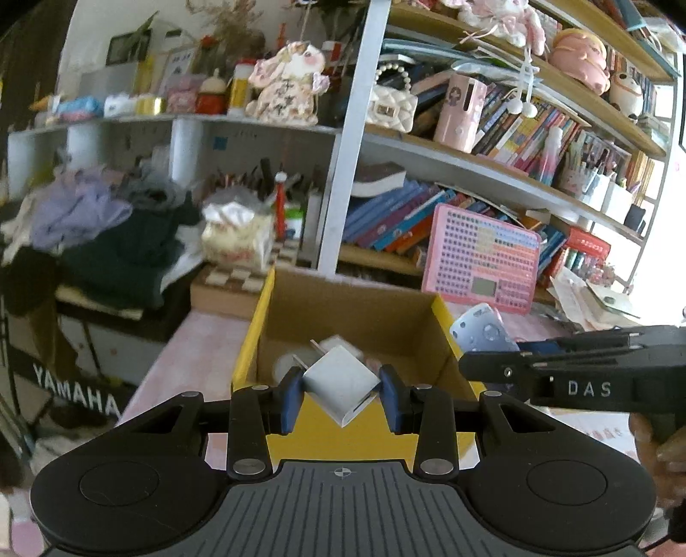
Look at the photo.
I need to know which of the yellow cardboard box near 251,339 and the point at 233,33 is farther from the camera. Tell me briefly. The point at 233,33 is further away.
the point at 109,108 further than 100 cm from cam Nope.
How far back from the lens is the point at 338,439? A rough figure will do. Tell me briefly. I'd say 27 cm.
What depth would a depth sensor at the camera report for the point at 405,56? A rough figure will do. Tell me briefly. The camera is 52 cm from the point at 405,56.
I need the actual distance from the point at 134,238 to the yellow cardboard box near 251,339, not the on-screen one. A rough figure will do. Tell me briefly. About 37 cm.
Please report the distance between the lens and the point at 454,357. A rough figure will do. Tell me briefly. Somewhere near 36 cm.
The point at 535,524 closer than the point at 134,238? Yep.
